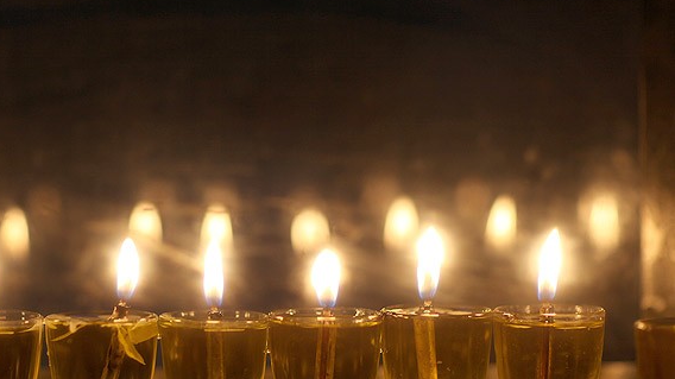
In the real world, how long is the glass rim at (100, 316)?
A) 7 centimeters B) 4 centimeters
B)
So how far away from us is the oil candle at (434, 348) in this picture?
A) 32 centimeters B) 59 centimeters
B)
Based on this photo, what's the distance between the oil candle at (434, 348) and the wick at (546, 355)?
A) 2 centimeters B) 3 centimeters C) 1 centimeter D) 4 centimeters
D)
